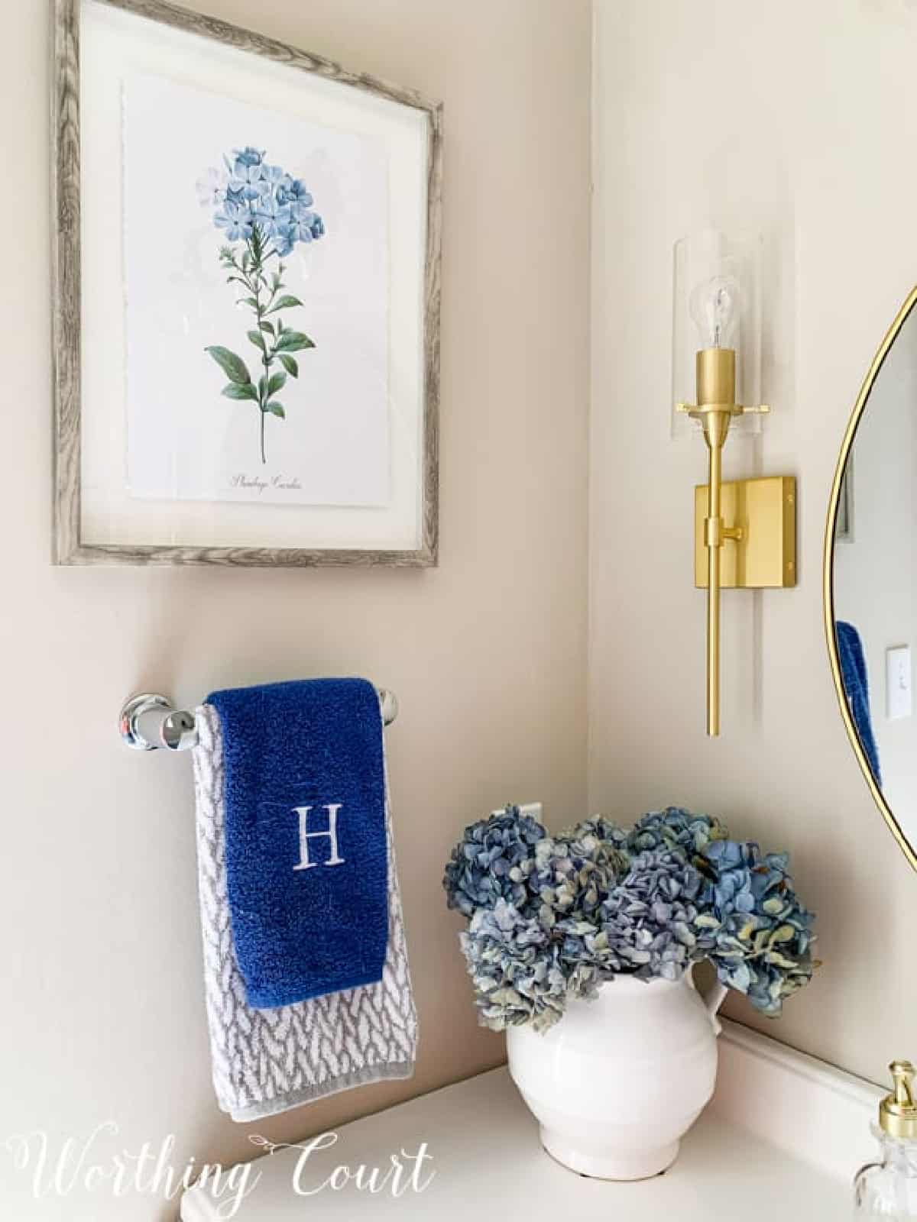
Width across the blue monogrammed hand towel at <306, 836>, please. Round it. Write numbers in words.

Thirteen centimetres.

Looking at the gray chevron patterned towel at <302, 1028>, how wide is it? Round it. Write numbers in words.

Seventeen centimetres.

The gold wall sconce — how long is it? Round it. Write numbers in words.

Forty-six centimetres.

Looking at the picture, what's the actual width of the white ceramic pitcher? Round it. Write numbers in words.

Twenty centimetres.

